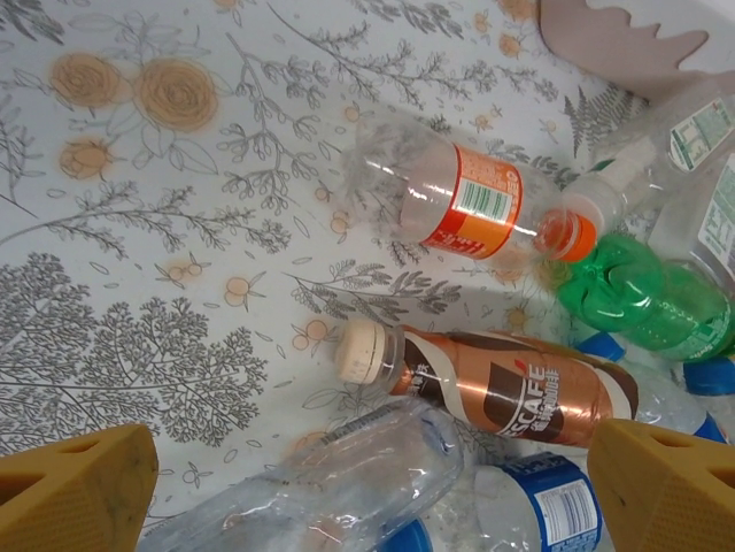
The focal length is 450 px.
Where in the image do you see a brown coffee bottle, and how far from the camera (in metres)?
(505, 391), 0.228 metres

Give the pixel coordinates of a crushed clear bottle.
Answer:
(346, 476)

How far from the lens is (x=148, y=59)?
0.230 meters

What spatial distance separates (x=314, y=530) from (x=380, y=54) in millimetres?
268

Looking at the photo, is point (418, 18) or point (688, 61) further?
point (688, 61)

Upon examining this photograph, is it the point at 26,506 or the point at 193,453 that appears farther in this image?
the point at 193,453

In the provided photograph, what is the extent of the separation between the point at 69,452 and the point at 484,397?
19.0 cm

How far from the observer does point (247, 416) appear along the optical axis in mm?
228

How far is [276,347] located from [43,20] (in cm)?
19.3

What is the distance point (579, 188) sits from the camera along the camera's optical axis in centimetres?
28.9

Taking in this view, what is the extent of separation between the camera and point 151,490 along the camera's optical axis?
94 mm

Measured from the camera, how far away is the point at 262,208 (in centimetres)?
24.4

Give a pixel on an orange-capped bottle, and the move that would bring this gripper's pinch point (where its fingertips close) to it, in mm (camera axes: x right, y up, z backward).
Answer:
(458, 207), offset (46, 69, -132)

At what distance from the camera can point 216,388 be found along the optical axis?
0.735ft

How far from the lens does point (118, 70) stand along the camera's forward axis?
22.3cm

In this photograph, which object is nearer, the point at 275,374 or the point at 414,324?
the point at 275,374

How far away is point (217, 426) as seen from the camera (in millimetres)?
222

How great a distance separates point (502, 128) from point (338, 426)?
228 mm

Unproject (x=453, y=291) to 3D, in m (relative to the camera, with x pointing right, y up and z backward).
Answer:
(0.057, -0.010, -0.285)

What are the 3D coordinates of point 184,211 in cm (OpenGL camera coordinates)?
(-9.0, 3.3, -22.8)
